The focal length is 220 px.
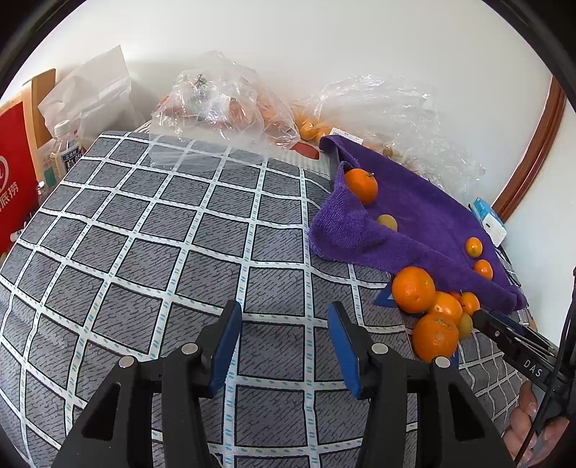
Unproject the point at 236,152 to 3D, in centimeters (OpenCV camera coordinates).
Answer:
(-5.2, -10.6, 21.8)

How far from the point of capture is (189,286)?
4.79 inches

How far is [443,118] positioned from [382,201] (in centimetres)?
35.4

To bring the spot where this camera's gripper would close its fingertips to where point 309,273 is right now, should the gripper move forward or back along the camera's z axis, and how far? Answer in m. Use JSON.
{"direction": "forward", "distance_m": 0.019}

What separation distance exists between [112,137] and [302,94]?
344 millimetres

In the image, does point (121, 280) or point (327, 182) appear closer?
point (121, 280)

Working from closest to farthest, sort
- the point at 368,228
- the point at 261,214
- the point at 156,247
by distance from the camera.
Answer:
the point at 156,247
the point at 368,228
the point at 261,214

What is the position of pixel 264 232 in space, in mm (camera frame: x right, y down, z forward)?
(-15, -13, 167)

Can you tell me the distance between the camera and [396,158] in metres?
0.349

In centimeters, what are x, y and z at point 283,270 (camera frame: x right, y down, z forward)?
(-0.1, 1.3, 14.7)

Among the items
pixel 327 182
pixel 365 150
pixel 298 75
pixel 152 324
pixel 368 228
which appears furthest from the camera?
pixel 298 75

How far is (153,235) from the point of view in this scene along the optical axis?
135 millimetres

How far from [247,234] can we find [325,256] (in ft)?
0.198

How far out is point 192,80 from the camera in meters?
0.216

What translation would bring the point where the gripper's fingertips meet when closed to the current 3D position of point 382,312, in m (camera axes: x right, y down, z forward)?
(0.074, 0.013, 0.021)

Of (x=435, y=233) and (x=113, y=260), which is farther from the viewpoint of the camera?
(x=435, y=233)

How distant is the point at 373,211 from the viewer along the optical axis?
23.3cm

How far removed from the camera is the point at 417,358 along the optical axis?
0.422 feet

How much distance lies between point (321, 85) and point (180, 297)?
0.432 meters

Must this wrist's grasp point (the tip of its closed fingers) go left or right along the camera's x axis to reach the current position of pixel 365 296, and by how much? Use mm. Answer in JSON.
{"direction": "right", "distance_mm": 61}

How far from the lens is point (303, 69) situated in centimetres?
31.9

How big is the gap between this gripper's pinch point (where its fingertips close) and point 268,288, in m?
0.016

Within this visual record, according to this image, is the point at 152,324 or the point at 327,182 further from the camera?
the point at 327,182

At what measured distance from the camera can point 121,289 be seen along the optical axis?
0.339 ft

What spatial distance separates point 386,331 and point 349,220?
85mm

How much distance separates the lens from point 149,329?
0.317 feet

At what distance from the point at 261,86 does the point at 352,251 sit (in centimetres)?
29.2
